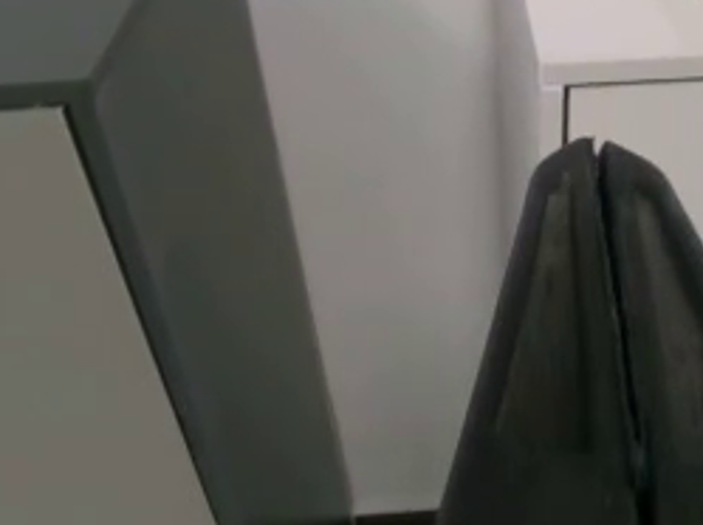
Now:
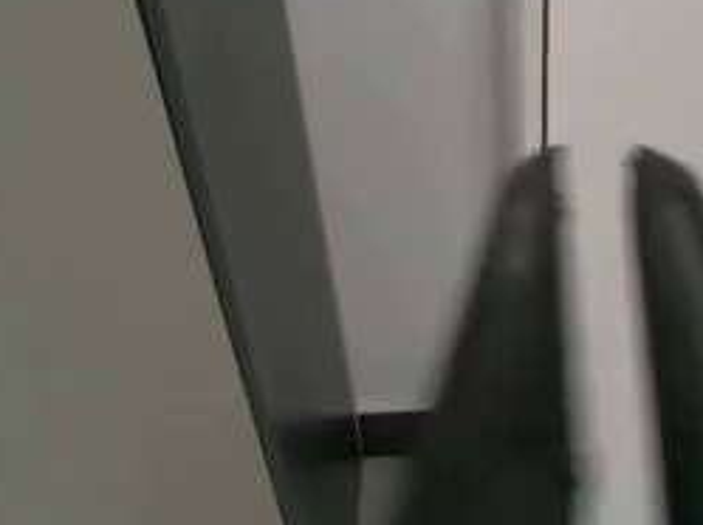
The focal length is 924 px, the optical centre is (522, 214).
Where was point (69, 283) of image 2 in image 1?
[39, 485]
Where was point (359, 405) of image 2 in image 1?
[358, 507]
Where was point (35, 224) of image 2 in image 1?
out of view
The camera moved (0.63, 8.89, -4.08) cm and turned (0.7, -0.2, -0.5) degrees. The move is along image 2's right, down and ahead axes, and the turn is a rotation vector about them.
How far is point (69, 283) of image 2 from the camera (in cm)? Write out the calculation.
Same point in image 1: (39, 485)
Lens distortion: small
Without the rotation = (39, 485) rotated by (-0.7, 0.2, 0.5) degrees = (39, 493)
Parallax in y = 493 - 283 = 210 px
Pixels from centre = 493 - 214 = 279 px
Depth = (focal length · move down - pixels from centre · move ahead) / parallax = (924 · 8.89 - 279 · (-4.08)) / 210 = (8214.36 - (-1138.32)) / 210 = 9352.68 / 210 = 44.5 cm
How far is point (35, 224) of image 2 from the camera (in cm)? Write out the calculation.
Same point in image 1: out of view, so can't triangulate
Estimated depth ≈ 42.1 cm
